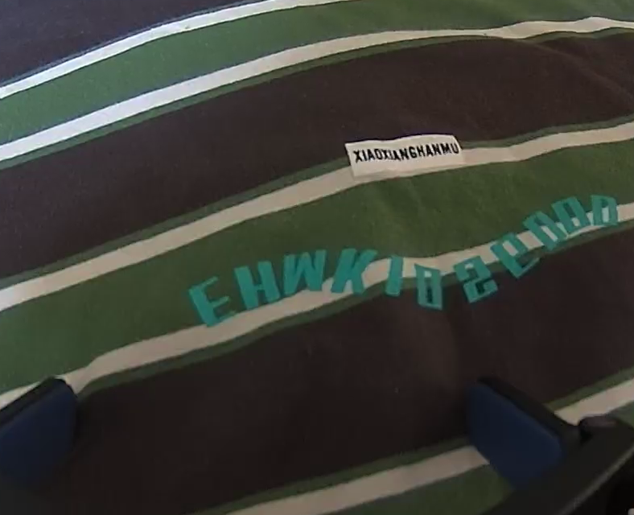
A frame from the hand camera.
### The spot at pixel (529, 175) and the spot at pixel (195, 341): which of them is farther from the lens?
the spot at pixel (529, 175)

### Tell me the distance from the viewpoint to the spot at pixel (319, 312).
6.1 inches

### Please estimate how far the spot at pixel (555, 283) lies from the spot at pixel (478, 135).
2.1 inches

